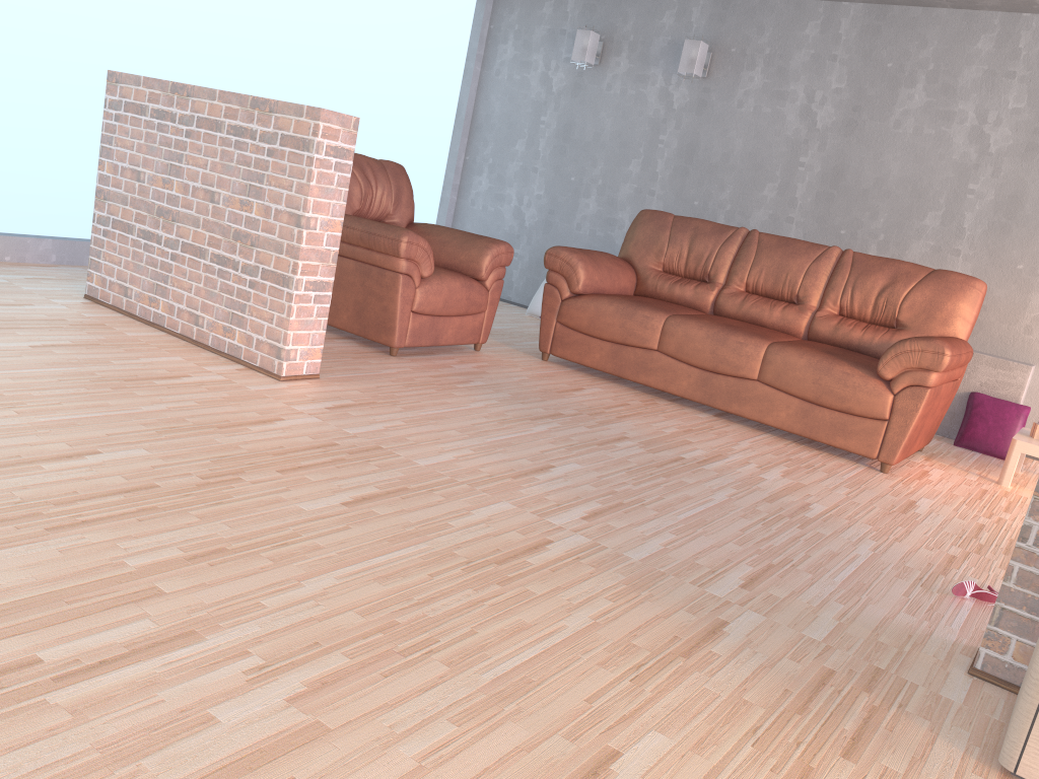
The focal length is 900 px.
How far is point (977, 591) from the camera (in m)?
2.692
